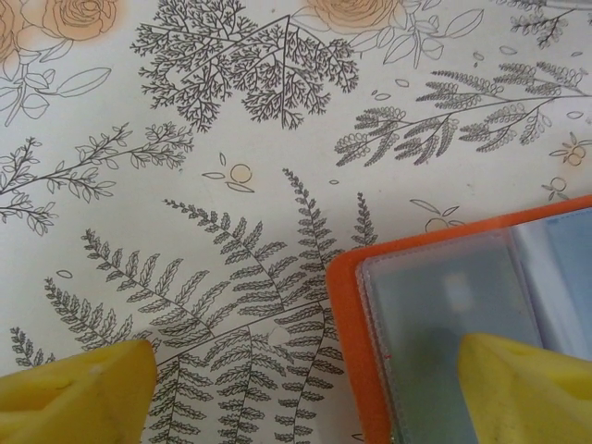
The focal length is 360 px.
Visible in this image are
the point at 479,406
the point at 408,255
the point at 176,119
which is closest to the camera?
the point at 479,406

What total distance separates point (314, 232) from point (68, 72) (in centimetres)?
10.9

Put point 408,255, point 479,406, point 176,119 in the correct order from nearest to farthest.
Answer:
point 479,406 < point 408,255 < point 176,119

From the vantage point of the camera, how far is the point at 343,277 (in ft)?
0.326

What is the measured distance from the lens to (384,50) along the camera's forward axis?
0.142 m

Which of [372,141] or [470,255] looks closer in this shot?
[470,255]

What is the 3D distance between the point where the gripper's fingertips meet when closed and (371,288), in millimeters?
25

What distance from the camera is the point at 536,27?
148 mm

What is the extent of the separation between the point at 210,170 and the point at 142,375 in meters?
0.070

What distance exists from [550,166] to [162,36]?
0.158 meters

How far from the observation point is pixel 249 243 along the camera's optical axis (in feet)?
0.412

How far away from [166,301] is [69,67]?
94mm

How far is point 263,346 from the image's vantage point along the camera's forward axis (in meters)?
0.120

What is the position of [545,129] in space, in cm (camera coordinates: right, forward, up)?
(9.7, 14.0, 3.6)

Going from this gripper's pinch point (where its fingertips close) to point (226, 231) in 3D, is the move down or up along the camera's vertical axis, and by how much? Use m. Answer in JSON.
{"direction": "up", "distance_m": 0.031}

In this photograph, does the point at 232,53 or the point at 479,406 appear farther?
the point at 232,53

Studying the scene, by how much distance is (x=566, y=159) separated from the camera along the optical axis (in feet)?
0.455

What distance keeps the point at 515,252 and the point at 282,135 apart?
9.1 centimetres

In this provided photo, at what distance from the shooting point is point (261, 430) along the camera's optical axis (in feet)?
0.378

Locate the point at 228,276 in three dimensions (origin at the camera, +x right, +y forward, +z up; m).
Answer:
(-0.024, 0.123, -0.018)

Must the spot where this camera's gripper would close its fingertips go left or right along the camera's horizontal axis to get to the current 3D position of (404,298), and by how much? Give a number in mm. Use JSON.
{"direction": "right", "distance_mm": 28}

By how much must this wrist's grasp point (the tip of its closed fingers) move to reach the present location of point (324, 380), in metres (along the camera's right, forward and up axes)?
(0.007, 0.025, -0.018)

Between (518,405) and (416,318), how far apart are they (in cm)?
3.5

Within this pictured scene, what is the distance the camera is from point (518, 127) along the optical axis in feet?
0.459

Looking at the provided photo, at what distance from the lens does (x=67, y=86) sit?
13.2 cm

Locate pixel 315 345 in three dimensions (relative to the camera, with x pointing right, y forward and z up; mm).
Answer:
(6, 121, -41)

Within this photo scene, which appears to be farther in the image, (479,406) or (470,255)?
(470,255)
